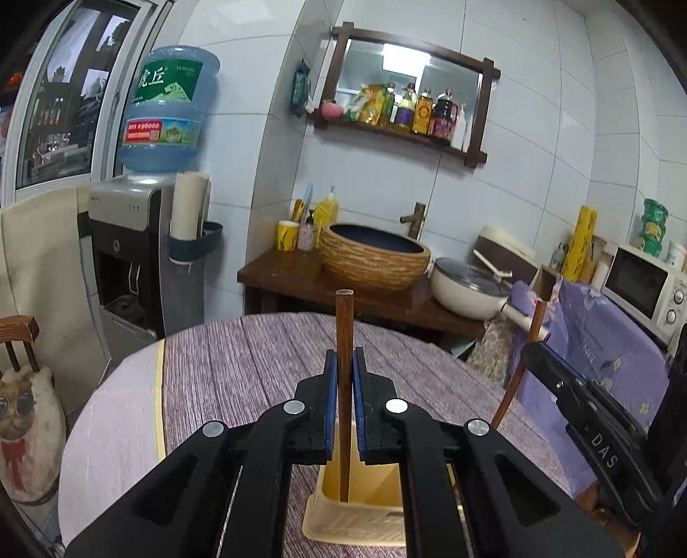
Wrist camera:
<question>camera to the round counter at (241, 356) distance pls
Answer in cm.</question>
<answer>41.9 centimetres</answer>
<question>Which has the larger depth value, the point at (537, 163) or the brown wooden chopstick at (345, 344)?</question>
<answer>The point at (537, 163)</answer>
